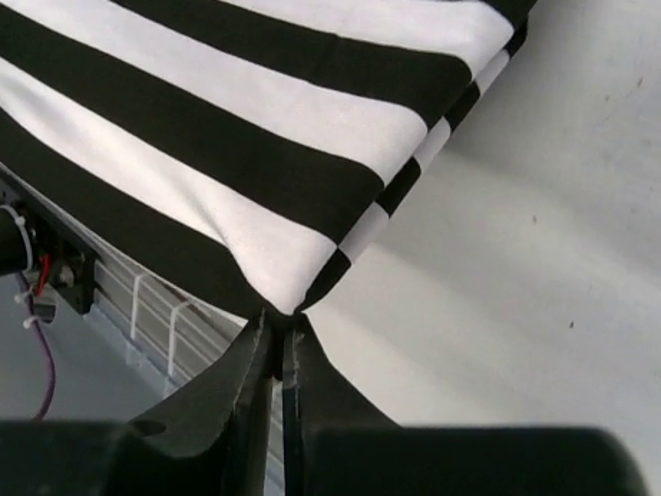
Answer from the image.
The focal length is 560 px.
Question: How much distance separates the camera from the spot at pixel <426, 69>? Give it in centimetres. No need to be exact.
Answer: about 15cm

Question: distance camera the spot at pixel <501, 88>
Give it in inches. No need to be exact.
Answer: about 9in

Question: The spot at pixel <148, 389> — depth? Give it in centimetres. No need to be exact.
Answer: about 46cm

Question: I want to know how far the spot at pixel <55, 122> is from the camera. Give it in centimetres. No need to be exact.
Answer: about 19cm

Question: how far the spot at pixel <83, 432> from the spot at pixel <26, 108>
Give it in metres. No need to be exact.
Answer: about 0.21m

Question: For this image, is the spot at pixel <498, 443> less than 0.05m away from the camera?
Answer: yes

